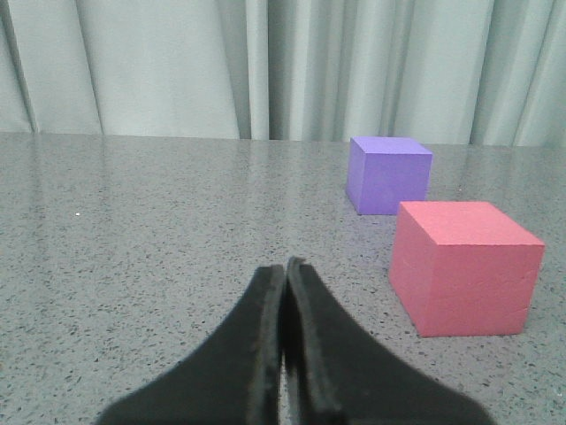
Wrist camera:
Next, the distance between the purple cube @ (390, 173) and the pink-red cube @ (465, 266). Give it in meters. Best guess: 0.167 meters.
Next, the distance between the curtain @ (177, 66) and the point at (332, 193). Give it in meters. Best guess: 0.310 meters.
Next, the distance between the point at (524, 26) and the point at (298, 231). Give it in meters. Best guess: 0.484 meters.
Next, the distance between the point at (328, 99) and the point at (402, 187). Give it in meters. Best guess: 0.321 meters.
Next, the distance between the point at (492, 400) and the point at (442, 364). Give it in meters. Best guess: 0.028 meters.
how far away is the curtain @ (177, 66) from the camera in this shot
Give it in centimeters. 61.0 centimeters from the camera.
